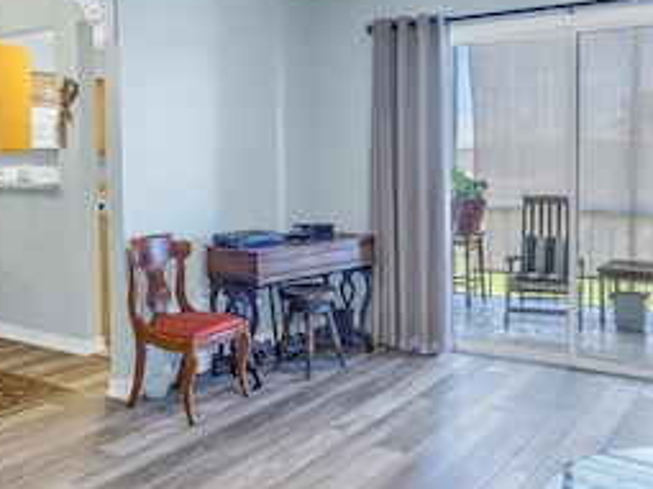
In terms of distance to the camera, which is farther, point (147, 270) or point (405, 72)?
point (405, 72)

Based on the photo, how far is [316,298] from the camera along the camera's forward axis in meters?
4.32

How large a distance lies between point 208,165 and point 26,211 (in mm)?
1533

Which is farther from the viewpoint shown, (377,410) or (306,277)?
(306,277)

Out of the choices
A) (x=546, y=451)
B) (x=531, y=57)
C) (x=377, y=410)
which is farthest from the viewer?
(x=531, y=57)

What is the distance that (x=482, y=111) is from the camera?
460 centimetres

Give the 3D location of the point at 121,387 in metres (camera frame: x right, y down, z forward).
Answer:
(-1.08, 0.75, 4.00)

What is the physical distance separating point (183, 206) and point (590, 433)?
2.52m

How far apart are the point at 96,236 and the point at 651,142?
3.47 m

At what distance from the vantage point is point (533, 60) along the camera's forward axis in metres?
4.36

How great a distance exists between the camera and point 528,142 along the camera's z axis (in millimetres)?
4446

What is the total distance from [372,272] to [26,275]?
2397 mm

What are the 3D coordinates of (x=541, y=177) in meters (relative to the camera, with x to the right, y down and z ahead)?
(1.35, -0.42, 4.42)

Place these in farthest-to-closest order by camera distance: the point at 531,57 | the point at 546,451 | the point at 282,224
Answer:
the point at 282,224 → the point at 531,57 → the point at 546,451

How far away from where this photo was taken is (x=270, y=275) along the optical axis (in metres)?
4.14

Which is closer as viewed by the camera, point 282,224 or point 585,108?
point 585,108

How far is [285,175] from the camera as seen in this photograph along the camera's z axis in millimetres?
5097

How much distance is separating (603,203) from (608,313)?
77cm

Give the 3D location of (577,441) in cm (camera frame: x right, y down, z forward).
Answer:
(112, 87, 320)

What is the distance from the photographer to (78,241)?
15.8 feet

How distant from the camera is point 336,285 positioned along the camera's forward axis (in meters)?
4.98

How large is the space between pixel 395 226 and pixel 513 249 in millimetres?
780

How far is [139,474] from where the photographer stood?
3031 mm
